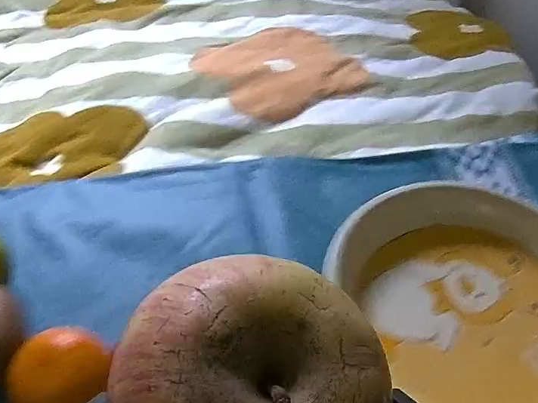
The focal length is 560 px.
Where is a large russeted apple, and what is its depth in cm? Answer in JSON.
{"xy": [250, 393], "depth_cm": 11.8}
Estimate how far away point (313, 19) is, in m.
1.01
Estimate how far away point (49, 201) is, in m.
0.42
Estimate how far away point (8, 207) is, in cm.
41.3
